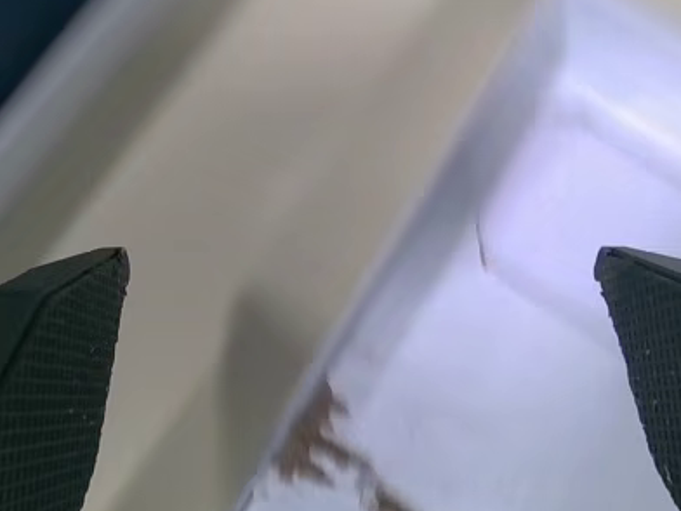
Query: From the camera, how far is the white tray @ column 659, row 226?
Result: About 15.8 centimetres.
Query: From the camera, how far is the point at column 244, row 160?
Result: About 14.2 centimetres.
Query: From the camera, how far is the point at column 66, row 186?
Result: About 13.0 centimetres.
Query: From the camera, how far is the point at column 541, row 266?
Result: About 15.0 centimetres.
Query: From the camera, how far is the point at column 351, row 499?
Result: About 13.2 centimetres.
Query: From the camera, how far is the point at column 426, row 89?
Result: About 15.4 centimetres.
